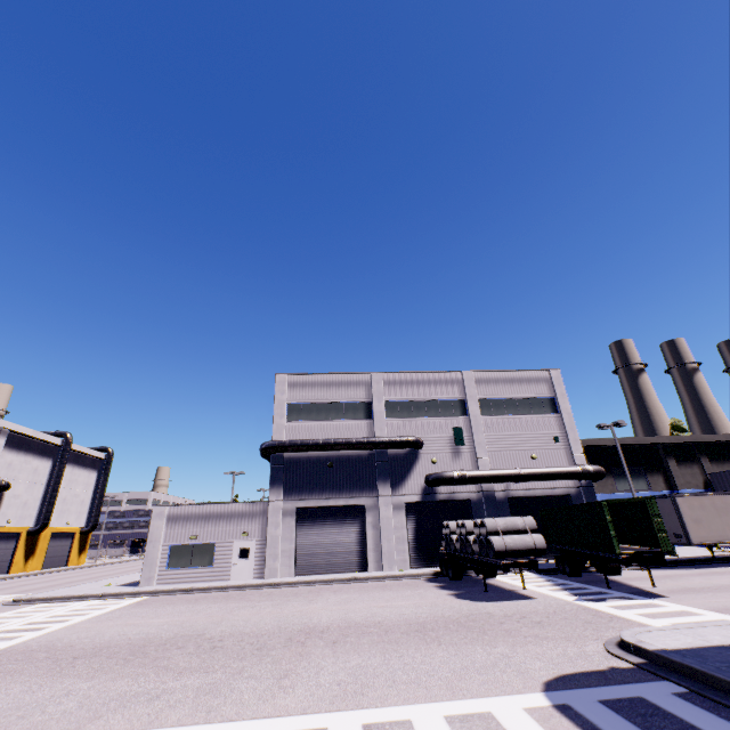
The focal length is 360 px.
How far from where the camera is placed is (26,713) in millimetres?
7172

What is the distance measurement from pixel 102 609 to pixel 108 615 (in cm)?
218

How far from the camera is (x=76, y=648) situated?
11.5 meters

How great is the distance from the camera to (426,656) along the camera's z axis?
9.14m

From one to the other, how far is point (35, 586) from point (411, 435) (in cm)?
3313

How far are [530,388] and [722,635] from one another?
964 inches

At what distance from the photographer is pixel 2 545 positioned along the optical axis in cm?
4141

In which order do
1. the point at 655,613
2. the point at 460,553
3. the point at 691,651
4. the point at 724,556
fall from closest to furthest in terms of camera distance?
the point at 691,651 < the point at 655,613 < the point at 460,553 < the point at 724,556

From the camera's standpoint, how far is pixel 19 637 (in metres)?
13.4

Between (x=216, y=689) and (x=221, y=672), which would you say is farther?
(x=221, y=672)

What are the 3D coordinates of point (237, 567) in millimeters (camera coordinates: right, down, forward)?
(-8662, 13789, 24859)

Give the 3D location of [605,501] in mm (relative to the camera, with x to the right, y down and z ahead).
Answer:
(10314, 5855, 15680)

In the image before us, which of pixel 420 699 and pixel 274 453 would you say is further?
pixel 274 453

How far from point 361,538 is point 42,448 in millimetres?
45934

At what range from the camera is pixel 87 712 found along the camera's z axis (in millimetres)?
7082

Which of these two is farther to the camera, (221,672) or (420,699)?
(221,672)

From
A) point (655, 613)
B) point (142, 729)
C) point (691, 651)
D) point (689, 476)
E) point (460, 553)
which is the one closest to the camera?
point (142, 729)

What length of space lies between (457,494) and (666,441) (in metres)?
29.6

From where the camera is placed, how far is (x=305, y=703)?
6.98m

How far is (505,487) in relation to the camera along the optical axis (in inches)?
1113

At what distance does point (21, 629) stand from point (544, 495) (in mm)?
30827

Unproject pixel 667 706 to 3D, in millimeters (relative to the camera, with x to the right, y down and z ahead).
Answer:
(5111, 5766, 6160)

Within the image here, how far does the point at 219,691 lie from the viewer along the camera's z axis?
770 centimetres
